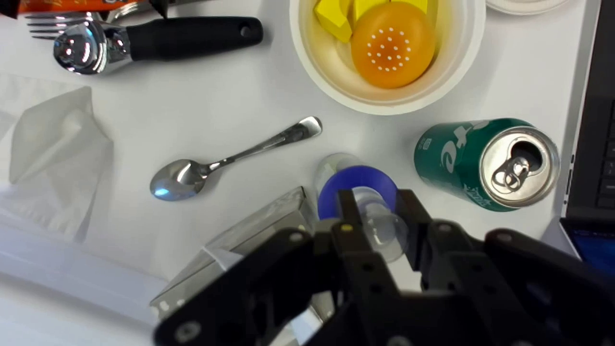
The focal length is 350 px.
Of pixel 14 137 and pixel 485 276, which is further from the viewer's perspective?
pixel 14 137

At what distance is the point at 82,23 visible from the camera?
0.307 meters

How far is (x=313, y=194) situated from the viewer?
352mm

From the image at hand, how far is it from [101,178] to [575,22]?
48.4 centimetres

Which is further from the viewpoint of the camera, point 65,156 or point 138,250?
point 138,250

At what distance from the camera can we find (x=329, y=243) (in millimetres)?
126

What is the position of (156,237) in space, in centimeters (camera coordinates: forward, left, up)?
(35.2, 15.3, -6.4)

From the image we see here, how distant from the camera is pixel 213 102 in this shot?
340 millimetres

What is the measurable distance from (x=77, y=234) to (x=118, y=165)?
7.9 cm

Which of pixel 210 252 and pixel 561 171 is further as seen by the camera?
pixel 561 171

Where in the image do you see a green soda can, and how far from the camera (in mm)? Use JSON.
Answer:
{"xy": [448, 166], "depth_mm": 262}

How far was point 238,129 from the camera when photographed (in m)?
0.343

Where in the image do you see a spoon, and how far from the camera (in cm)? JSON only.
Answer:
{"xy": [182, 179], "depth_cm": 33.9}

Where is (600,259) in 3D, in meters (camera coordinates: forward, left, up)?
(0.325, -0.268, -0.079)

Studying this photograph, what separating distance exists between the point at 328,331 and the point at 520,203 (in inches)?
7.95

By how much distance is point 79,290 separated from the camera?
0.255m

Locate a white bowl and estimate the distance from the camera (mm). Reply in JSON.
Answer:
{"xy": [384, 108], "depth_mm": 286}

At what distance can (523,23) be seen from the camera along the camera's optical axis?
33.9cm

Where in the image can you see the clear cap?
[384,235]

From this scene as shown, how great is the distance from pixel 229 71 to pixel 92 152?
0.148 metres

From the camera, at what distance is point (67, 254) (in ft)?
1.125
